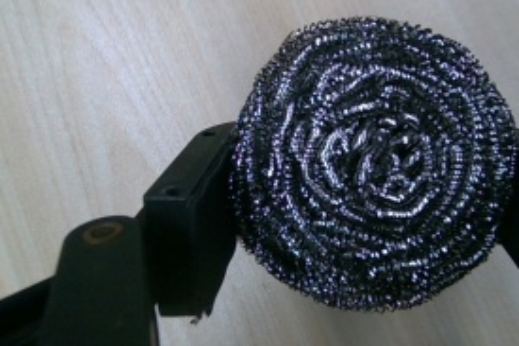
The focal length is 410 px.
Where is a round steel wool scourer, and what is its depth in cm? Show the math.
Location: (376, 152)
Edges: (352, 309), (393, 20)
Size in the image = √((393 − 352)² + (309 − 20)²) = 292 px
Real size ≈ 4.8 cm
Distance from the camera = focal length × real size ÷ size in the image = 410 × 4.8 ÷ 292 = 6.7 cm
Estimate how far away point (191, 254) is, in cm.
6.6
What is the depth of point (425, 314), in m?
0.13
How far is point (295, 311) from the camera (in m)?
0.13
